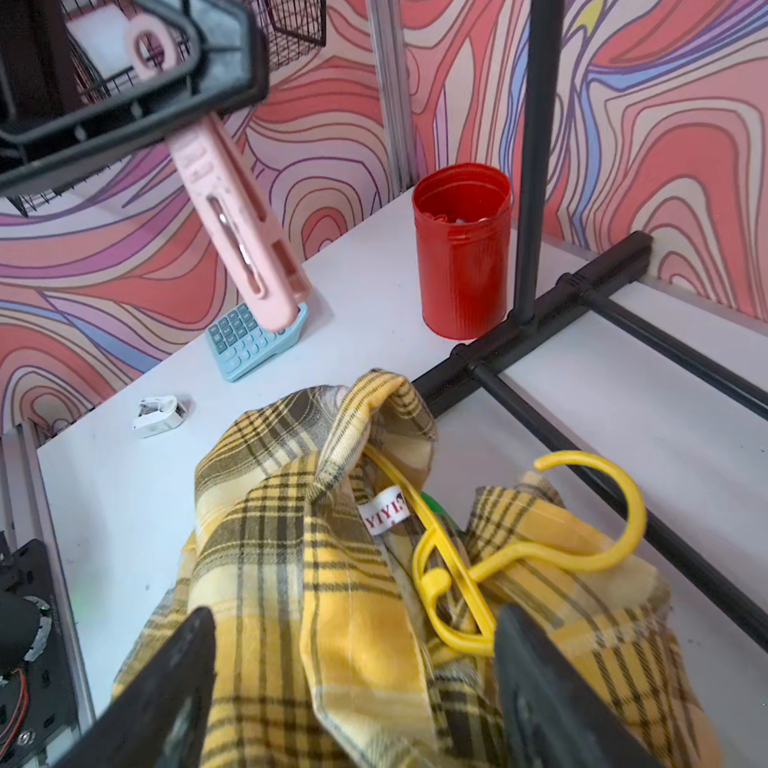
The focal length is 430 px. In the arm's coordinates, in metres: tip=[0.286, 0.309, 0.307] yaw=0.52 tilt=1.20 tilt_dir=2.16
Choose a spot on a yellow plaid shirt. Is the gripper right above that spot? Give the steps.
Yellow plaid shirt: at (339, 683)
Going straight down, the gripper lands at: (407, 703)
Gap right in the picture ≈ -0.025 m
Gap up in the picture ≈ 0.004 m
Picture right, in the arm's axes = (cos(yaw), sin(yaw)) = (cos(0.52), sin(0.52)) = (0.868, 0.497)
Picture up, in the arm's axes = (-sin(yaw), cos(yaw)) = (-0.497, 0.868)
Move = gap right × picture right + gap up × picture up = -0.025 × (0.868, 0.497) + 0.004 × (-0.497, 0.868) = (-0.024, -0.009) m
Target = tip + move = (0.286, 0.309) + (-0.024, -0.009) = (0.262, 0.300) m
Length of the move = √((-0.024)² + (-0.009)²) = 0.026 m
Lined up (within 0.02 m)? 0.026 ≥ 0.02, so no
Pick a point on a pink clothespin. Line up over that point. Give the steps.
Pink clothespin: at (246, 230)
Going straight down, the gripper lands at: (407, 703)
Gap right in the picture ≈ -0.025 m
Gap up in the picture ≈ 0.085 m
Picture right, in the arm's axes = (cos(yaw), sin(yaw)) = (cos(0.52), sin(0.52)) = (0.868, 0.497)
Picture up, in the arm's axes = (-sin(yaw), cos(yaw)) = (-0.497, 0.868)
Move = gap right × picture right + gap up × picture up = -0.025 × (0.868, 0.497) + 0.085 × (-0.497, 0.868) = (-0.064, 0.061) m
Target = tip + move = (0.286, 0.309) + (-0.064, 0.061) = (0.222, 0.370) m
Length of the move = √((-0.064)² + 0.061²) = 0.088 m
Lined up to begin with (within 0.02 m)? 0.088 ≥ 0.02, so no
